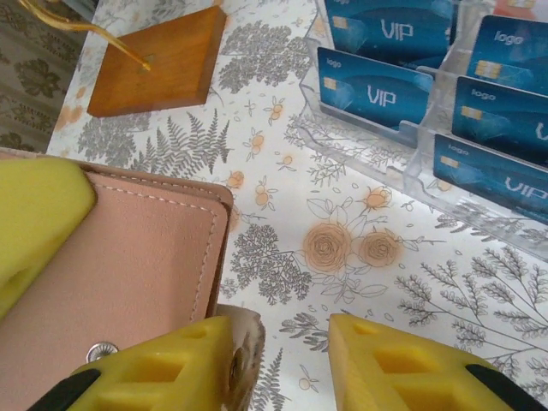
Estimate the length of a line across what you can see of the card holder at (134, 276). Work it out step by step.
Physical span: about 4.9 cm
Edge pixels: (32, 284), (211, 314)
Span in pixels = sqrt((211 - 32)^2 + (314 - 284)^2) = 181 px
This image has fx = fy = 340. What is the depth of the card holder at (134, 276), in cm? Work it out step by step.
Depth = focal length * physical span / span in pixels = 340 * 4.9 / 181 = 9.2 cm
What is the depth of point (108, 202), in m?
0.093
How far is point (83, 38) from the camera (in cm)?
65.0
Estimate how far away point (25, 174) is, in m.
0.082
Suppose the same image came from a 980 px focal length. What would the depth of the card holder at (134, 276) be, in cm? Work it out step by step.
Depth = focal length * physical span / span in pixels = 980 * 4.9 / 181 = 26.5 cm
